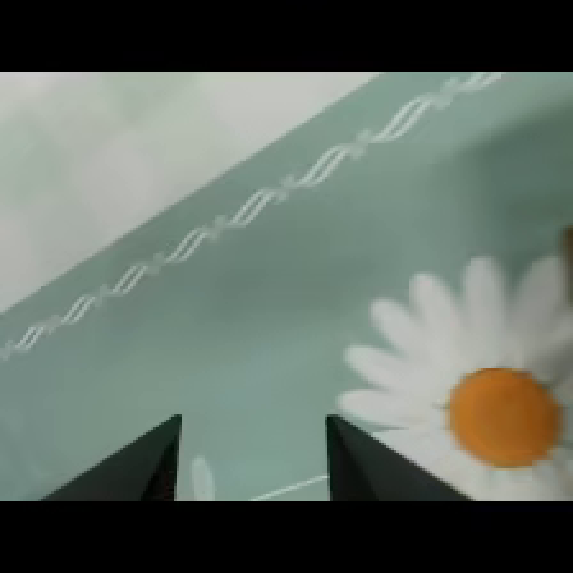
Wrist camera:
how far between pixel (459, 431) and pixel (180, 459)
In millimetres, please. Roughly is fine. Answer in JSON. Answer: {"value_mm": 129}
What's the distance to pixel (78, 185) from the camera position (millimetres)? Roughly is fine. Answer in JSON. Answer: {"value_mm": 286}
How much is the distance from pixel (147, 387) to pixel (78, 185) (millimetres)? Roughly is fine. Answer in JSON. Answer: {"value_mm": 104}
What is the depth value of pixel (72, 218) (millimetres)? Roughly is fine. Answer in JSON. Answer: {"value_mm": 290}
Need depth of pixel (459, 431) from the camera. In millimetres, please. Roughly is fine. Answer in JSON. Answer: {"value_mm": 231}
